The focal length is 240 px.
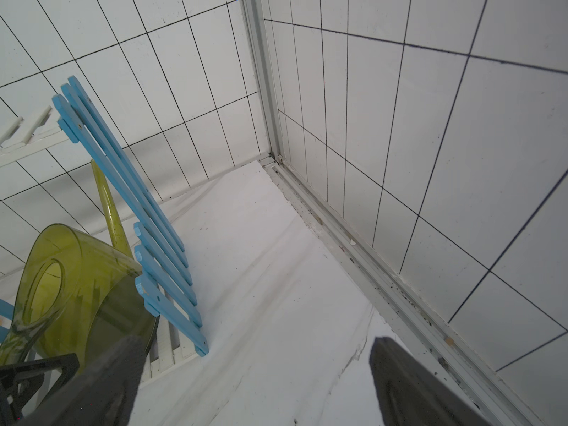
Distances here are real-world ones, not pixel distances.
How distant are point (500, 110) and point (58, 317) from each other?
16.08 inches

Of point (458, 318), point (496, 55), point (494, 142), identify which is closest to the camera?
point (496, 55)

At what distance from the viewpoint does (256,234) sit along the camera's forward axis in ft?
1.47

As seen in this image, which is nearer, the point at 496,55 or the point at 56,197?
the point at 496,55

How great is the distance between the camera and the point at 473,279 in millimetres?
278

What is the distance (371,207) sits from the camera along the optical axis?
1.279 feet

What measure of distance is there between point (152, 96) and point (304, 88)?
0.31 m

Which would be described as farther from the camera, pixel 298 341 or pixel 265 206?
pixel 265 206

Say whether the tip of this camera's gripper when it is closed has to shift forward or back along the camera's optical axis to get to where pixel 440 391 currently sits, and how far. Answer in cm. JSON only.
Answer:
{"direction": "back", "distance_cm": 2.1}

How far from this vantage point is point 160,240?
303mm

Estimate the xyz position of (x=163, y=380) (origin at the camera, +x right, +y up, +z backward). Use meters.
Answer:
(-0.162, -0.208, -0.301)

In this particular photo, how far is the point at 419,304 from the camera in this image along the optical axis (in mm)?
368

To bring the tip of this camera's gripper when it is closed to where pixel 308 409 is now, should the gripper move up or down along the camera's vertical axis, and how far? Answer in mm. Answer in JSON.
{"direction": "down", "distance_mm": 153}

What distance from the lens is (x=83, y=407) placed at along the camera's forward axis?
5.5 cm

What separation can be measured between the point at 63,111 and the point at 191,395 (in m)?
0.32

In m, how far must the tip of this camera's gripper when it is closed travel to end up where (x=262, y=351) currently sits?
0.25

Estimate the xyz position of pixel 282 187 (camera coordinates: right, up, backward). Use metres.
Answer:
(-0.006, 0.055, -0.549)

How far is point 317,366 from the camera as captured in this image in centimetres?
29.6

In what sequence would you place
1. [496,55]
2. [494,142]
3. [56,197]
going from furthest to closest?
[56,197] > [494,142] > [496,55]

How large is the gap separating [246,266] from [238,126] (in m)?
0.34

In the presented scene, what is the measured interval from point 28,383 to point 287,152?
1.879 feet

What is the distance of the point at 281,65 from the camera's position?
1.495 ft

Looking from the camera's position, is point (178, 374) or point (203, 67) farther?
point (203, 67)

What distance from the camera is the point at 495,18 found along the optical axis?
0.17 meters

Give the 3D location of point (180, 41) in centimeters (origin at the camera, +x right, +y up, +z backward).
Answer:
(-19.7, 30.3, -43.2)

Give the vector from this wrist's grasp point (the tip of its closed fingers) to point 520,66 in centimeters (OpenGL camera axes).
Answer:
(16.0, 13.8, -7.6)

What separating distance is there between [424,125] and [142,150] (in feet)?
1.73
